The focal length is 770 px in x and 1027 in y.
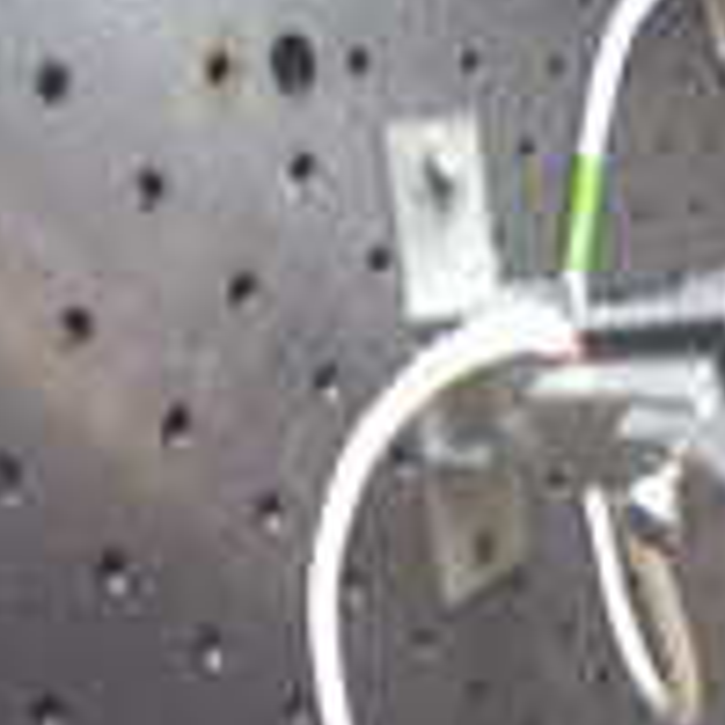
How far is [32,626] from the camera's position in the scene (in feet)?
0.424

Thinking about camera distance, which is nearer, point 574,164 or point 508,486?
point 508,486

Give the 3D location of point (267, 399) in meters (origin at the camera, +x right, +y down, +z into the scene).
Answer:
(-0.020, 0.006, 0.158)

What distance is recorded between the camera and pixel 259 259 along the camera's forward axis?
0.157 metres

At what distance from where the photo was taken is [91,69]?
13.6 centimetres

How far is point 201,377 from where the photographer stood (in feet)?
0.490

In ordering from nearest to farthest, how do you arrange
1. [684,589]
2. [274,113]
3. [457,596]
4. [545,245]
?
1. [274,113]
2. [457,596]
3. [545,245]
4. [684,589]

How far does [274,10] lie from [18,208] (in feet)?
0.206

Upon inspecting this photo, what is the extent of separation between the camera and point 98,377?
0.137m

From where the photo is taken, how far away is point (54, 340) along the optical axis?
5.21 inches

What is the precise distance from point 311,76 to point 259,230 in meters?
0.031

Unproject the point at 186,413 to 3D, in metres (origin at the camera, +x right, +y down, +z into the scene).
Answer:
(-0.035, 0.008, 0.150)

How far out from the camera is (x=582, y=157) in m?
0.208

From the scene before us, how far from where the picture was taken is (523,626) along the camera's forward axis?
0.202 metres

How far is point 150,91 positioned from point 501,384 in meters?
0.096

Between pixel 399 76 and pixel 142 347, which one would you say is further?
pixel 399 76

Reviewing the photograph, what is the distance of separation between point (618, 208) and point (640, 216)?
0.018m

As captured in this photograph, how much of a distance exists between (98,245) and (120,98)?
22 millimetres

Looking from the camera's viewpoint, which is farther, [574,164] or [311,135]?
[574,164]

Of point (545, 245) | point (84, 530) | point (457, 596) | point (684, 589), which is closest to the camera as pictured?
point (84, 530)

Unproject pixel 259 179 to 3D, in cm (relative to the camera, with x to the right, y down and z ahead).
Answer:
(-2.1, -2.8, 15.7)

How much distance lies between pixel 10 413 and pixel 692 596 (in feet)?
0.744

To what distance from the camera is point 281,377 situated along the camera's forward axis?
160 millimetres
